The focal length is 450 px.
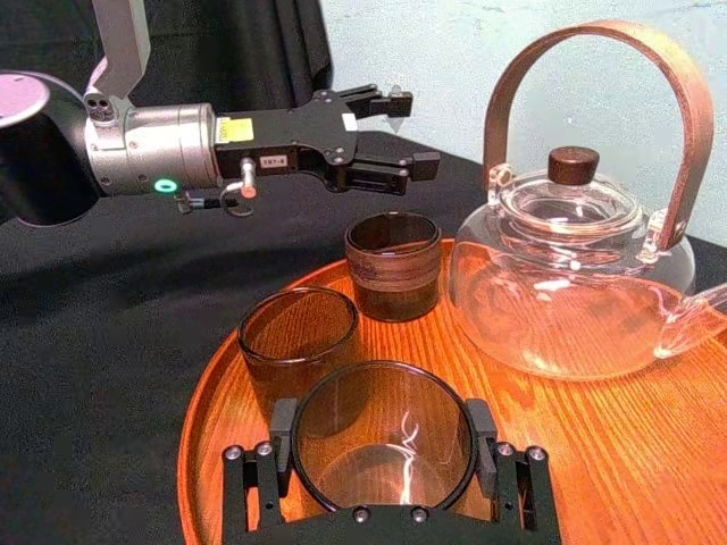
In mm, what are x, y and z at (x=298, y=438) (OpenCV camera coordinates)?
(-25, 59, 165)

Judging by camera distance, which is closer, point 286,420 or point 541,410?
point 286,420

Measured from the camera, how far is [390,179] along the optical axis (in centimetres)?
30.3

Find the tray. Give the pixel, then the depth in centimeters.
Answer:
(635,454), 22.2 centimeters

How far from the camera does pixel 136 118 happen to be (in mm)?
293

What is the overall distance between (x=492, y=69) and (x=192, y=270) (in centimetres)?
43.4

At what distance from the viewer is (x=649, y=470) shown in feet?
0.70

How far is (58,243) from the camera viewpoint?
538 millimetres

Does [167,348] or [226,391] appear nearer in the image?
[226,391]

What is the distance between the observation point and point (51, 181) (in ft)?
0.94

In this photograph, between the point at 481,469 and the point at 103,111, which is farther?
the point at 103,111

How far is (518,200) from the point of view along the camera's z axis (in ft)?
0.89

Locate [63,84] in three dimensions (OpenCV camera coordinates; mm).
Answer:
(-205, -132, 300)

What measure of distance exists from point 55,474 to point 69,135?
0.20 m

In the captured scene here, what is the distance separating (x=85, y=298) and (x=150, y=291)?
64 millimetres

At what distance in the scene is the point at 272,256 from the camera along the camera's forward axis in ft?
1.48

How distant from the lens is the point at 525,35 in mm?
501

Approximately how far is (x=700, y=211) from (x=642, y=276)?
0.24 meters
